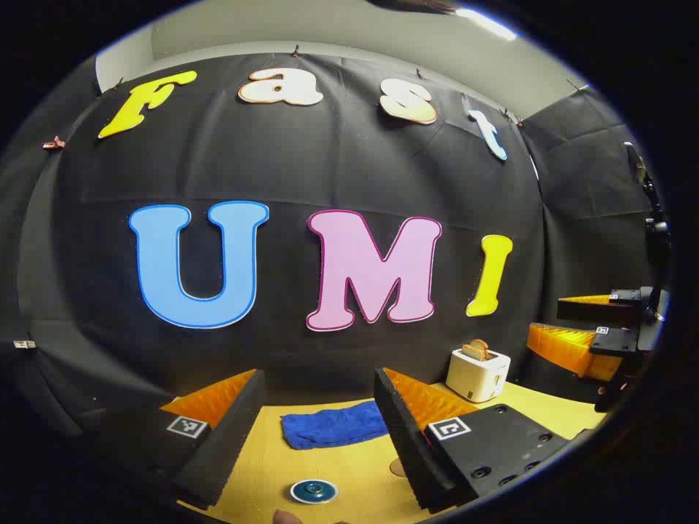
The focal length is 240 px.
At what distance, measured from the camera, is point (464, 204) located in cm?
58.9

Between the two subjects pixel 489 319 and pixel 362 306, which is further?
pixel 489 319

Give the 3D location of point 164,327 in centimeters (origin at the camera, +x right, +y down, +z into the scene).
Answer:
(-42.2, 17.6, 39.3)

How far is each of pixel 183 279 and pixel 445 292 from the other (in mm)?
638

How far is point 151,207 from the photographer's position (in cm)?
35.9

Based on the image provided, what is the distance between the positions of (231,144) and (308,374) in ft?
2.233

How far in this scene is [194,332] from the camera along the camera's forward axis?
0.419 meters

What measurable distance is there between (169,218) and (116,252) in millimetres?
172

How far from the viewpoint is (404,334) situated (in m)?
0.574

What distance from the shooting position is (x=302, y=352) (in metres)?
0.508

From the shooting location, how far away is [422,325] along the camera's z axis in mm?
583

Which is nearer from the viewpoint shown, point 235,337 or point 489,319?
point 235,337

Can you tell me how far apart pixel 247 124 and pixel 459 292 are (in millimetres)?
750

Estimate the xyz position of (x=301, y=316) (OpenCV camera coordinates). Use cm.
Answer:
(-10.3, 13.6, 49.2)

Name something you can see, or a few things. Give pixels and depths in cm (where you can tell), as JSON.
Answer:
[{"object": "toaster", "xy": [478, 373], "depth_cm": 51.6}, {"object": "folded cloth", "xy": [332, 426], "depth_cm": 45.6}, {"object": "teacup lid", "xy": [314, 491]}]

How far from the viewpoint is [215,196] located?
0.419 m

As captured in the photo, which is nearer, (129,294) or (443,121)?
(129,294)

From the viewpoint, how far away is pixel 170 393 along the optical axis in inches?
17.36
